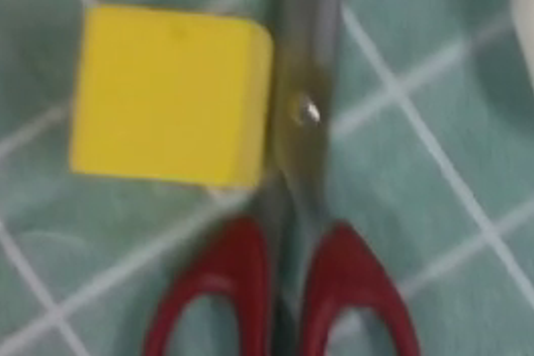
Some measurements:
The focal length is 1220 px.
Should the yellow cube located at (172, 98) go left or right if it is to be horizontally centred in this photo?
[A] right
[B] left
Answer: [A]
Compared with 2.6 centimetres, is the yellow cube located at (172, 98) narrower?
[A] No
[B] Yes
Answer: [A]
